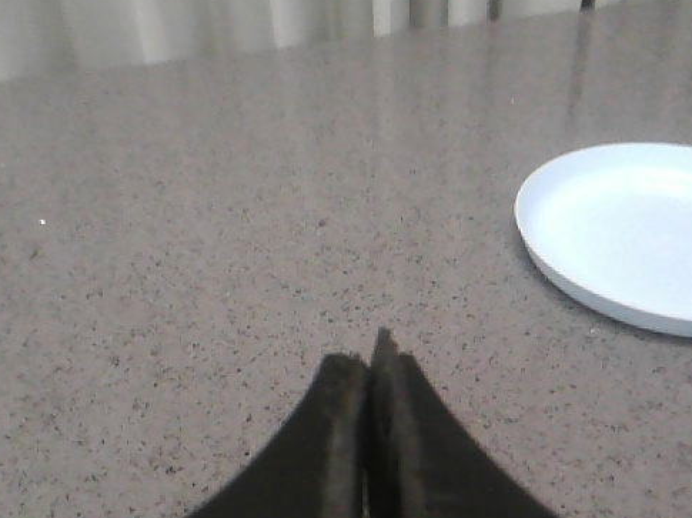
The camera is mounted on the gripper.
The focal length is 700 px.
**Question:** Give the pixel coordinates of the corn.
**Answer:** No corn in this image

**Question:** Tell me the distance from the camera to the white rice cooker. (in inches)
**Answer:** No white rice cooker in view

